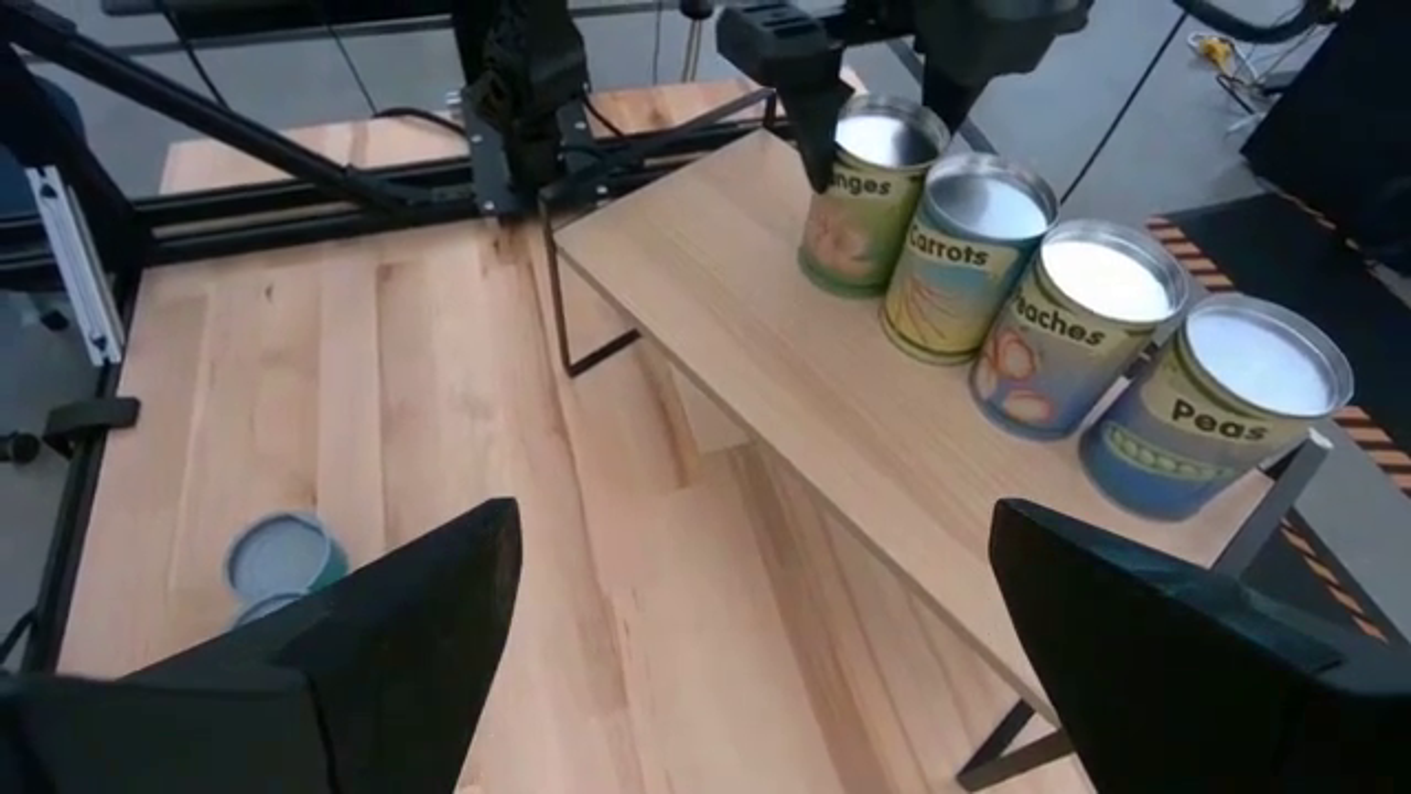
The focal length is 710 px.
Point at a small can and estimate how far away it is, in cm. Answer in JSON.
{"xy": [1246, 376], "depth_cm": 30.3}
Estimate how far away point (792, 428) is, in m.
0.394
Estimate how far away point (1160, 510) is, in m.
0.361
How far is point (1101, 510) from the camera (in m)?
0.373
